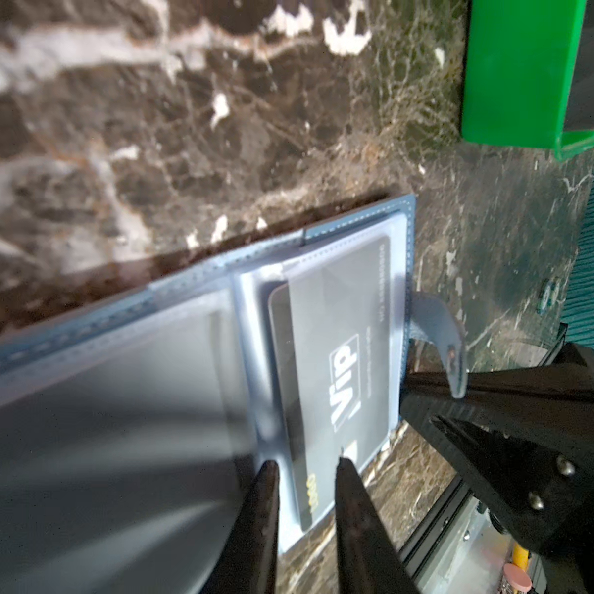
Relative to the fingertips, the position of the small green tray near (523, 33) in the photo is higher.
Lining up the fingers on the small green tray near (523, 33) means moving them 82 mm right and 110 mm up.
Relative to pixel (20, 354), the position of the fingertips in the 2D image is lower.
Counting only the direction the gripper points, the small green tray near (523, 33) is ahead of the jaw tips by 84 mm.
